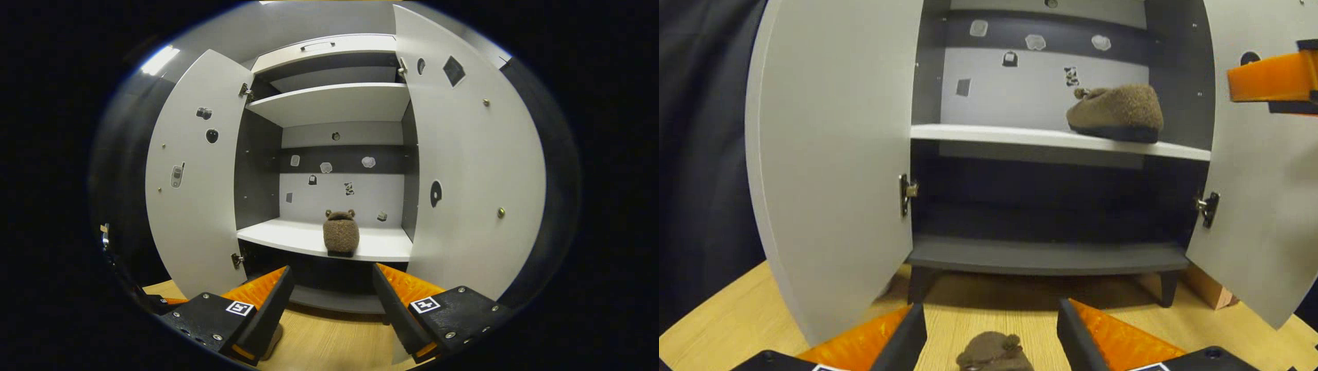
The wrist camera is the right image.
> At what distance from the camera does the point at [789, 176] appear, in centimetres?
About 16.8 centimetres.
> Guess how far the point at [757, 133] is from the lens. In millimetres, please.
130 millimetres from the camera.
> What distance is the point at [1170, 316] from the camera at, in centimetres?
Looks like 42.2 centimetres.
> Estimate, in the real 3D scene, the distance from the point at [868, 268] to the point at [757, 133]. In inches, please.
Straight line: 9.0 inches.
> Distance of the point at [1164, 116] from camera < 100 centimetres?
Yes
